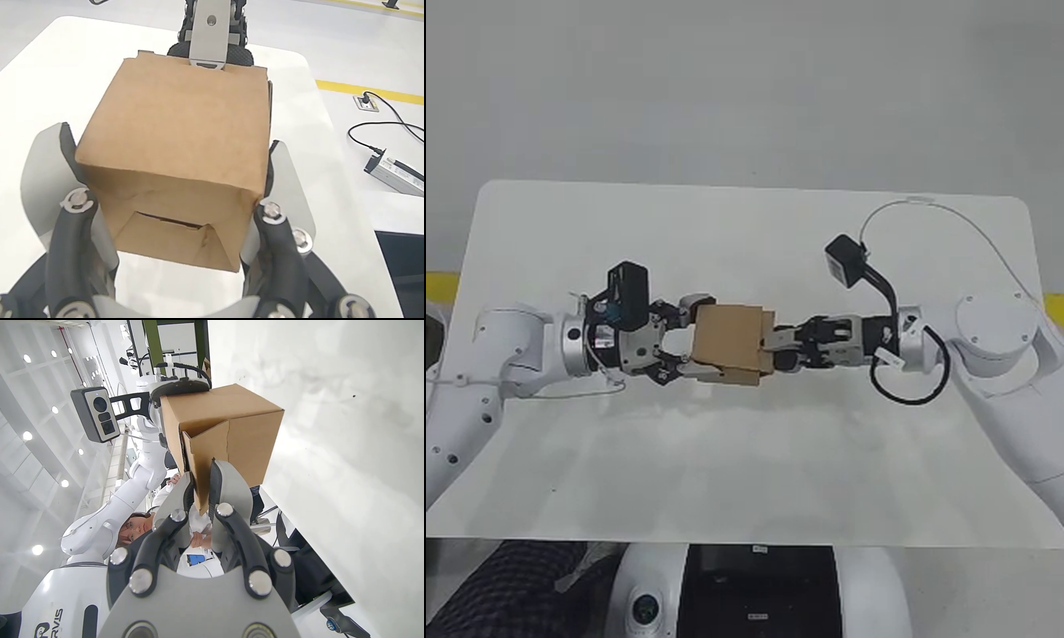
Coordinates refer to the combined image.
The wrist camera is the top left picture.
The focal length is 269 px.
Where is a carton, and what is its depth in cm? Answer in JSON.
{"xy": [178, 136], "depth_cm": 10.9}
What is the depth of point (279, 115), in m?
0.46
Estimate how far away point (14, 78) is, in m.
0.46
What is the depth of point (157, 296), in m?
0.26
